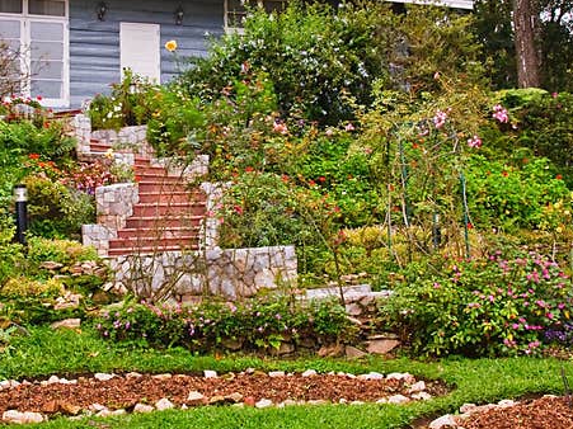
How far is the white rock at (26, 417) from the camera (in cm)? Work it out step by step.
Edges: (0, 416), (47, 418)
True span ≈ 25.8 cm
Span in the image = √((47 − 0)² + (418 − 416)²) = 47 px
Focal length ≈ 790 px
Distance = focal length × true span ÷ span in the image = 790 × 25.8 ÷ 47 = 433.7 cm
